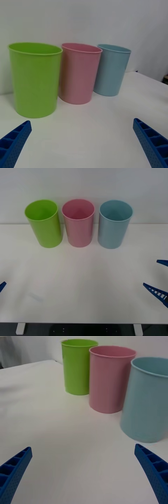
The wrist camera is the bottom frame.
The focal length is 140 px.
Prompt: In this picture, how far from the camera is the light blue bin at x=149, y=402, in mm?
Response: Roughly 351 mm.

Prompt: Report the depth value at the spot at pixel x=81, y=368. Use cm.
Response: 57.2 cm or so.

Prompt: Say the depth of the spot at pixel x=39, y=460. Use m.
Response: Approximately 0.383 m.

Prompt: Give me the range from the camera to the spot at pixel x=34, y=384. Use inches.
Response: I'd estimate 28.9 in.

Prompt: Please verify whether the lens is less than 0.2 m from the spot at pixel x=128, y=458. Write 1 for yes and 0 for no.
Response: 0

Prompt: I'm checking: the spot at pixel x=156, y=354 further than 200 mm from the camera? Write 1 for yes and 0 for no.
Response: 1

